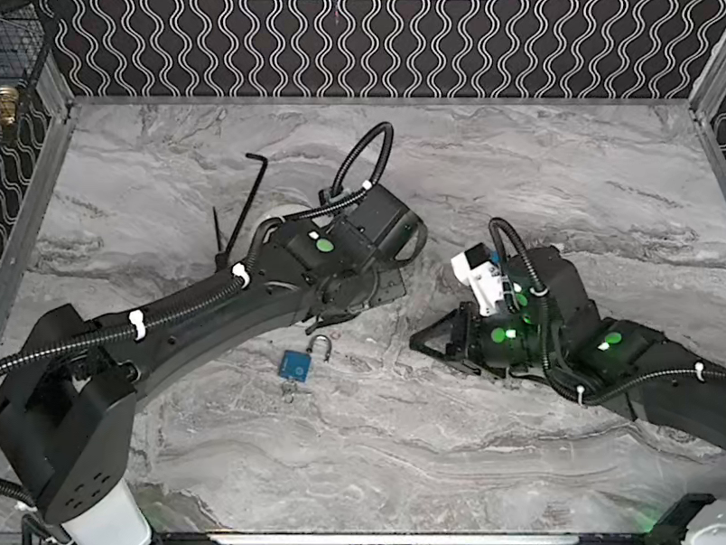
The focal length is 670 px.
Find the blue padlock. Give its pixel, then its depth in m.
(293, 364), 0.912 m
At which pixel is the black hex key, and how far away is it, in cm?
(254, 189), 109.5 cm
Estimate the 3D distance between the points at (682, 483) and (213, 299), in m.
0.66
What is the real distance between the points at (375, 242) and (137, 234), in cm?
53.6
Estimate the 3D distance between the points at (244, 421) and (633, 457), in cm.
49.4
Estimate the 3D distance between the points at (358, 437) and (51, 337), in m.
0.51
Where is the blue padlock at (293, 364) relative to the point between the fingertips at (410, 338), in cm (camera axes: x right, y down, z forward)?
-14.8, 6.0, 10.1
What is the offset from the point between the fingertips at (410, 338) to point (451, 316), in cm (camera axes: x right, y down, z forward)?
4.3, -3.6, -4.6
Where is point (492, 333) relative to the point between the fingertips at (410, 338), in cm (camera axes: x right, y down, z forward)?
8.0, -2.7, -8.7
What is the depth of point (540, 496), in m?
0.82
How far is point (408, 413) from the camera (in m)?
0.88
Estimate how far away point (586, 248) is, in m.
1.03
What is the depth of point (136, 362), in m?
0.46
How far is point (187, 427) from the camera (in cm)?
86.4
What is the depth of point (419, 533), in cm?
79.3
